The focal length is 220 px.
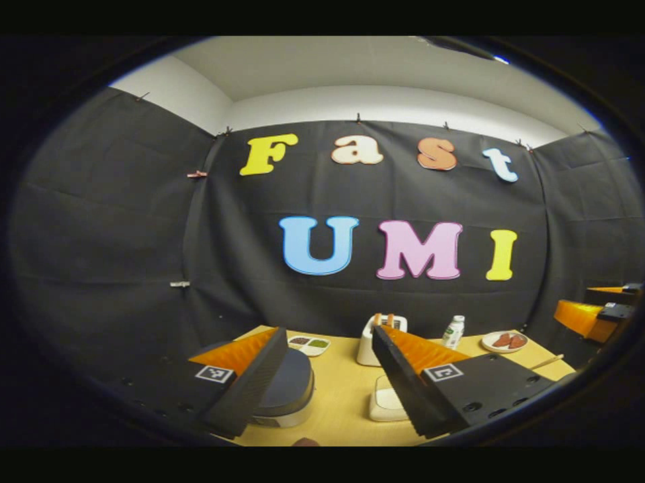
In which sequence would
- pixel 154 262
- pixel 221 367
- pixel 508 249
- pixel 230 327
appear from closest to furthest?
pixel 221 367
pixel 508 249
pixel 154 262
pixel 230 327

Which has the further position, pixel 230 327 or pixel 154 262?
pixel 230 327

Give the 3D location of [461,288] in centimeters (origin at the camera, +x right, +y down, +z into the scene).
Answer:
(58.1, 22.2, 74.4)

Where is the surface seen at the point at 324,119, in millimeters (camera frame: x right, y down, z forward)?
(8, -808, 1056)

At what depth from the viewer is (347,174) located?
91.5cm

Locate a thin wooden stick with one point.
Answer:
[547, 362]

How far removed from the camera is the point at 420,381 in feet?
0.219

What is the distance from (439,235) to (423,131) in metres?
0.623

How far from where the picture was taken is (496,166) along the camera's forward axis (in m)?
0.723

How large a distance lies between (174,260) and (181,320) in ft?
1.309

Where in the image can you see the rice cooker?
[289, 388]

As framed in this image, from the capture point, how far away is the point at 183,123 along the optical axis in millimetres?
861

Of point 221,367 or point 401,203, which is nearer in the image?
point 221,367

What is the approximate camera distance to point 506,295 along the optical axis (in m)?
0.639

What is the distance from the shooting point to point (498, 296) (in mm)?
657

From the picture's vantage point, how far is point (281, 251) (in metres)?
0.946

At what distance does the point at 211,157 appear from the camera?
1099mm

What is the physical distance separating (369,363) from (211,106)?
6.212ft

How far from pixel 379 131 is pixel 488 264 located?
882 millimetres
